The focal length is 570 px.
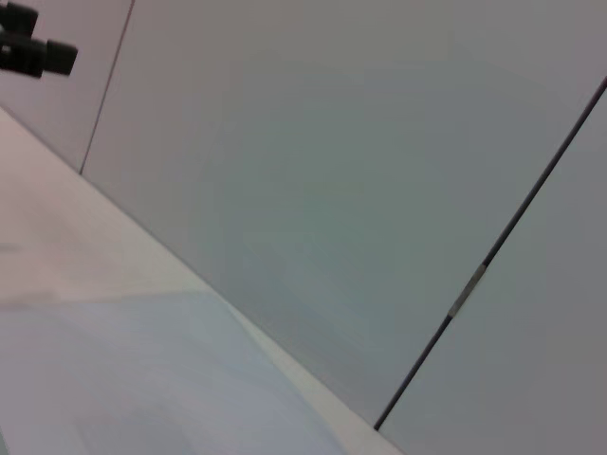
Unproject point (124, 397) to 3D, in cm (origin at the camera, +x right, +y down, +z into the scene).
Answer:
(-11.6, 10.6, 36.3)

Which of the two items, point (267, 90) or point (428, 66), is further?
point (267, 90)

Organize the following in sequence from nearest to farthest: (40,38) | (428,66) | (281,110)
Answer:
(428,66), (281,110), (40,38)

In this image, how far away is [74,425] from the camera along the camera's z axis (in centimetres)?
32.9

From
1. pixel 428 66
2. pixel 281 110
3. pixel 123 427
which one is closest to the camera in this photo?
pixel 123 427

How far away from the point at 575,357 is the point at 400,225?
142 mm

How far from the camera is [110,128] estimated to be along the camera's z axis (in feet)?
1.90

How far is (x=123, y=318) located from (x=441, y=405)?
24.2 cm

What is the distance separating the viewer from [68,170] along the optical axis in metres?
0.60

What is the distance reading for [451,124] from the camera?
0.39m

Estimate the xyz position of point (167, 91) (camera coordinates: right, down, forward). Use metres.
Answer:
(-0.131, -0.127, 0.533)

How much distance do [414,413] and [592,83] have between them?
10.12 inches

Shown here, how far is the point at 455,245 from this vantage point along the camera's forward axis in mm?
400

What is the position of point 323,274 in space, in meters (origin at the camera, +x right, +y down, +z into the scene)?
(0.011, 0.037, 0.462)

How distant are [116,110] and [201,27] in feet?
0.44

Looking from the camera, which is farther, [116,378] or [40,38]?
[40,38]

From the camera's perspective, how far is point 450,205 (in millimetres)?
399

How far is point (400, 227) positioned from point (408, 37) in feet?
0.44

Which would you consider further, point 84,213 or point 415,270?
point 84,213

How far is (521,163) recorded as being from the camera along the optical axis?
371 millimetres

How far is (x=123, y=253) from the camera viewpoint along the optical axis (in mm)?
510

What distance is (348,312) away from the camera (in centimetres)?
45.3

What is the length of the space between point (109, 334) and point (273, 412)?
0.13 m
